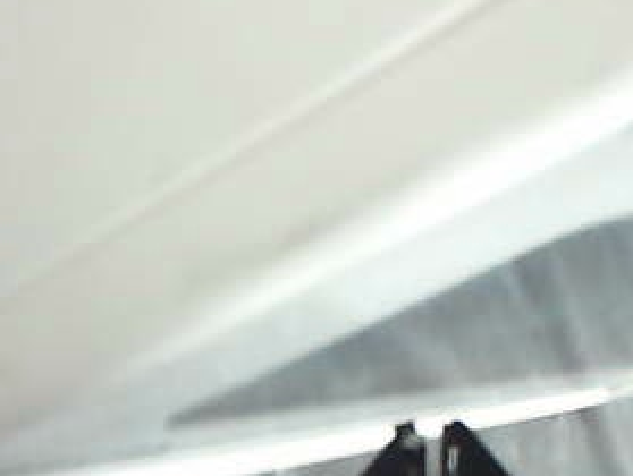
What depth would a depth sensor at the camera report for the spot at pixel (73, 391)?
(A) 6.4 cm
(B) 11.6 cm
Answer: B
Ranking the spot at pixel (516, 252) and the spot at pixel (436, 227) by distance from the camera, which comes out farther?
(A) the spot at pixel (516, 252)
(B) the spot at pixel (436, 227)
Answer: A
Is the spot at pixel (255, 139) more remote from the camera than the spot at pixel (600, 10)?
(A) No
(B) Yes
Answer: B
